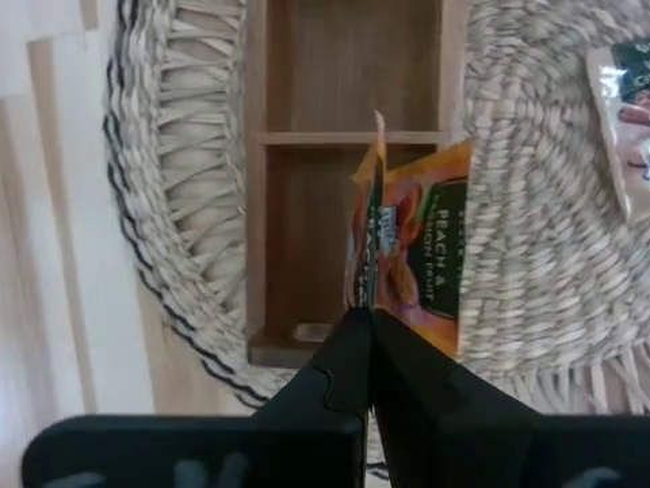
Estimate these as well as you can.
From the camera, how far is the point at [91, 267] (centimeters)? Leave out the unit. 24.0
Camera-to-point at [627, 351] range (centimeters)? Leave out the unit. 19.9
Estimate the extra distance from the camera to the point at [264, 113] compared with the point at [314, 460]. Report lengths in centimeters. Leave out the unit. 12.9
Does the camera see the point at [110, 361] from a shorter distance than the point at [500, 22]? no
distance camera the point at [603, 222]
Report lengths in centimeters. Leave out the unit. 19.5
